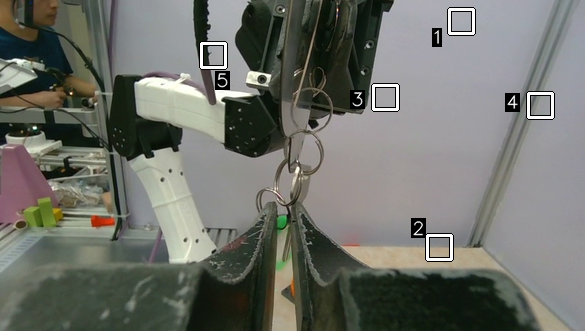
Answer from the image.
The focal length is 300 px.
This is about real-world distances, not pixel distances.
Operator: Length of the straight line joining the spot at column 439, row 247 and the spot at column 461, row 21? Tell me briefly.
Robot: Approximately 0.633 m.
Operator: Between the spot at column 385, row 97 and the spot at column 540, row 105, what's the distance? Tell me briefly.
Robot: Around 0.387 m, point to point.
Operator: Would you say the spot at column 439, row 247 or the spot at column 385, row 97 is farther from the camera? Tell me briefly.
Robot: The spot at column 439, row 247 is deeper.
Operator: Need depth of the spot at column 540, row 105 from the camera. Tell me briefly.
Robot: 0.730 m or so.
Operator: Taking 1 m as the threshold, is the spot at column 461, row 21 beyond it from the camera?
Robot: nope
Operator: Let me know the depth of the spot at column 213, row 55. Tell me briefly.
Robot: The spot at column 213, row 55 sits about 0.665 m away.
